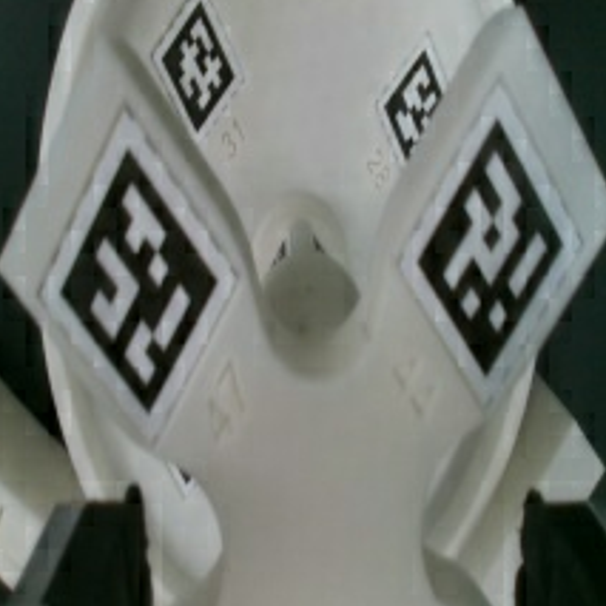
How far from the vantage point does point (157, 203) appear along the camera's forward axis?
3.02 inches

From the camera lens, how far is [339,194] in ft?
0.61

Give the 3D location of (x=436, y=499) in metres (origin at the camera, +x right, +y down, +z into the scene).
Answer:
(0.062, 0.051, 0.211)

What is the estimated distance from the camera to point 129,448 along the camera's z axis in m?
0.19

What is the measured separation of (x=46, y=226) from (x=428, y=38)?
0.15 metres

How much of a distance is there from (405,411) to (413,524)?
0.047 feet

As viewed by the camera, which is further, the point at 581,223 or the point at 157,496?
the point at 157,496

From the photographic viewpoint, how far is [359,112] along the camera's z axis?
18.2cm

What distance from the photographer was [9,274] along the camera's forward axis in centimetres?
7.7

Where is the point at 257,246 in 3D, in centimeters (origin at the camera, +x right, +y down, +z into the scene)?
(-1.9, -1.3, 18.5)

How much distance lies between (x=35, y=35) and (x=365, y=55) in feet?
0.42

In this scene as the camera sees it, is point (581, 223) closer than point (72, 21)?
Yes

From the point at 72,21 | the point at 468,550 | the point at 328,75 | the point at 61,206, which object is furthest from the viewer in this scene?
the point at 468,550

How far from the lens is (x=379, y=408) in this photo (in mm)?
85

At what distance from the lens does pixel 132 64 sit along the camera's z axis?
7.6cm

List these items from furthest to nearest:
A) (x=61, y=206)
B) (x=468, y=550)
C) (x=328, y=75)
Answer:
(x=468, y=550), (x=328, y=75), (x=61, y=206)

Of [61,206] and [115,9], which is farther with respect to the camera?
[115,9]

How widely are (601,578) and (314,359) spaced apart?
0.05m

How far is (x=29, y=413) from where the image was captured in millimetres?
197

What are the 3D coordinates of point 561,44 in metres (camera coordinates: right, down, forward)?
(0.108, -0.061, 0.187)

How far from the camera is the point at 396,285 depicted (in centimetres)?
8.2

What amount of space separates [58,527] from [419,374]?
6.3 cm

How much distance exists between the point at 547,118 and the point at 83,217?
3.16 inches
